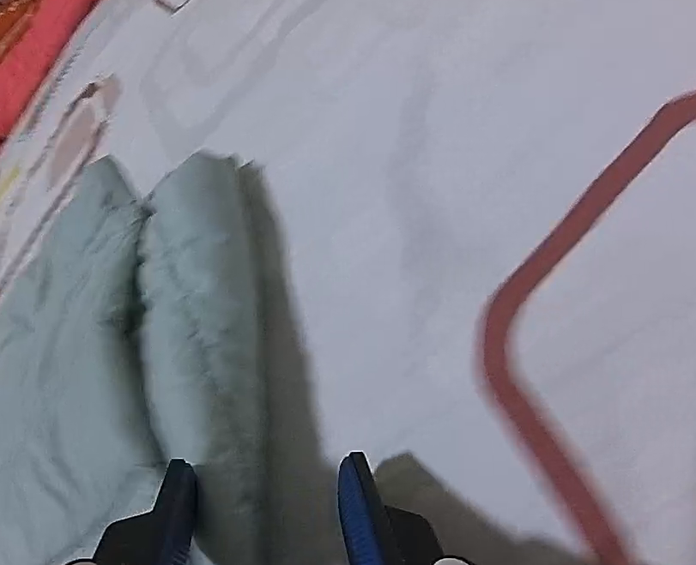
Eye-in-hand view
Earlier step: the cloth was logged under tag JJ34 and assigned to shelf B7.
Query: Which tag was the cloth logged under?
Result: JJ34
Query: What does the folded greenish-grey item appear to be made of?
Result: It appears to be made of soft fabric.
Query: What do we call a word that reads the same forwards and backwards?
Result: A palindrome
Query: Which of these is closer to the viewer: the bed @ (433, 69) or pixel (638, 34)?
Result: It's pixel (638, 34).
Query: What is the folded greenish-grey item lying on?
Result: A white patterned sheet
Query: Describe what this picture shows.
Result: A gripper with two dark-and-blue fingers is held over a folded greenish-grey cloth on a white sheet with reddish-brown line patterns.
